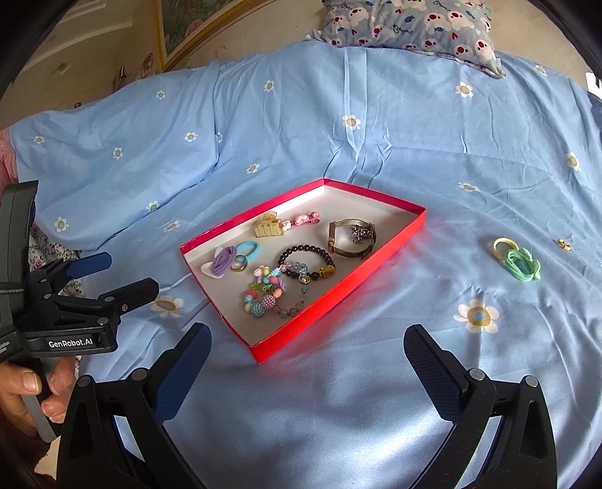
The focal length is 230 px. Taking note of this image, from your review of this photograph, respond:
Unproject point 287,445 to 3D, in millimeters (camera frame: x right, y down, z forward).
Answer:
(-11, 113, 105)

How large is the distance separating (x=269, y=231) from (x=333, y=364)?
21.4 centimetres

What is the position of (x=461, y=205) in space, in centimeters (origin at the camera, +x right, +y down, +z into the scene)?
(23.2, -7.9, 28.4)

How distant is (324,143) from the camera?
55.5 centimetres

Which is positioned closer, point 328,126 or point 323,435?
point 323,435

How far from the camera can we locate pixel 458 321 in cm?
16.4

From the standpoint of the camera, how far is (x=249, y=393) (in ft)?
0.469

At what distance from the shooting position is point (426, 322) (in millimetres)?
171

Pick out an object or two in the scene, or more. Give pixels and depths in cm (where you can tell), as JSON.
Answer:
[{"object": "shallow red tray", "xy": [350, 275], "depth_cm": 20.6}, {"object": "watch", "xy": [350, 237], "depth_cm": 30.0}, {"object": "small gold ring", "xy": [564, 245]}, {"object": "dark bead bracelet", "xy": [307, 261]}, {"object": "pink clip", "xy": [303, 219], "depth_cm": 33.6}, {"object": "patterned pillow", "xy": [413, 23]}]

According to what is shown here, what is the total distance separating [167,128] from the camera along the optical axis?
67.5cm

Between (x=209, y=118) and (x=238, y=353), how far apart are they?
917 mm

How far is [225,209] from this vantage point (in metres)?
0.475

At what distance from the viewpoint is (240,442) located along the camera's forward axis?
0.361 feet

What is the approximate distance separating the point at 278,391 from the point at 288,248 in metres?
0.182

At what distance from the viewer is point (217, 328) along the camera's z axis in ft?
0.681

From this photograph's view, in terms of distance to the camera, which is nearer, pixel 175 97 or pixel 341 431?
pixel 341 431

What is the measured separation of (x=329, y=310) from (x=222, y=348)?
10.2 cm

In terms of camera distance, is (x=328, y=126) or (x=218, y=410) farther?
(x=328, y=126)
